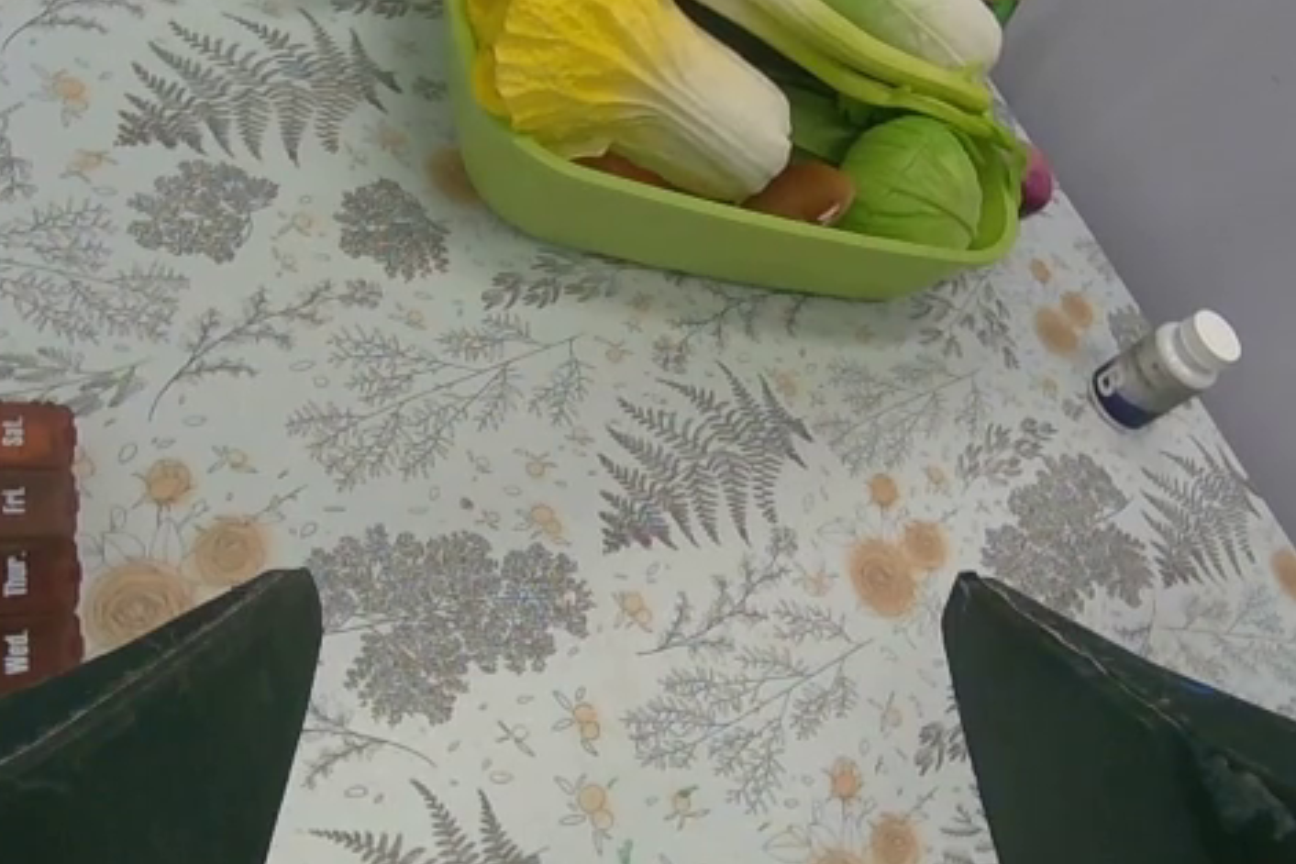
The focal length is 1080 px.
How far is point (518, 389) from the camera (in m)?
0.538
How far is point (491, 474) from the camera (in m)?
0.510
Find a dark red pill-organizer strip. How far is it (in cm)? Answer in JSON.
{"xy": [17, 568], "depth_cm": 38.2}
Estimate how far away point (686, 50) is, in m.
0.526
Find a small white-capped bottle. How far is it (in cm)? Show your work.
Location: (1179, 359)
Edges: (1099, 409), (1230, 328)
Apparent size = √((1230 - 1099)² + (409 - 328)²) = 154 px
Actual size ≈ 9.5 cm
Distance from the camera = focal length × actual size / apparent size = 1080 × 9.5 / 154 = 66.6 cm
